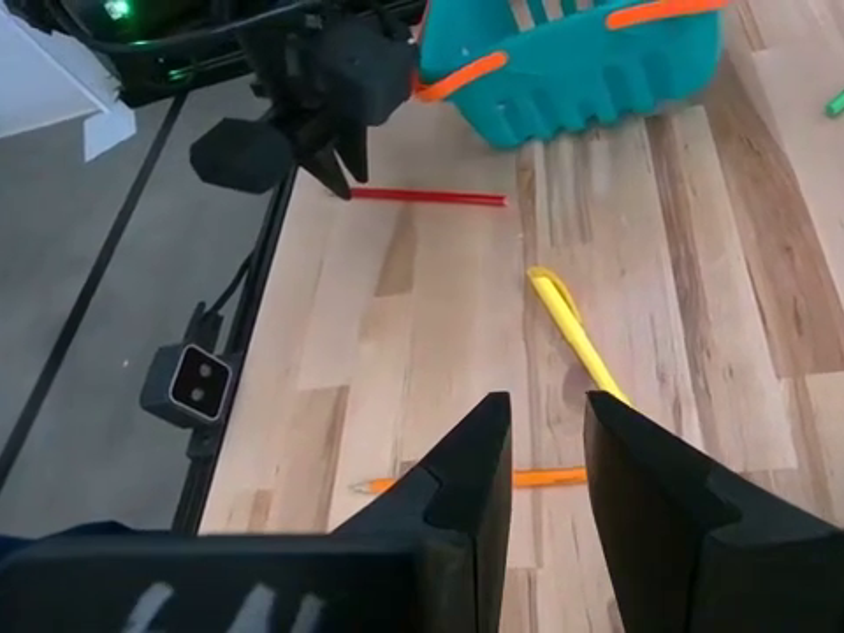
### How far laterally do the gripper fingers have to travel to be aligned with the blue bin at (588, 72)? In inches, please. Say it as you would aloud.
right by two inches

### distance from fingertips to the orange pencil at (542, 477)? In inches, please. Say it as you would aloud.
nine inches

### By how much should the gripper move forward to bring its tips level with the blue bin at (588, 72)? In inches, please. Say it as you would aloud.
twelve inches

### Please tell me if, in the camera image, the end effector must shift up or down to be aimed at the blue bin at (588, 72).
up

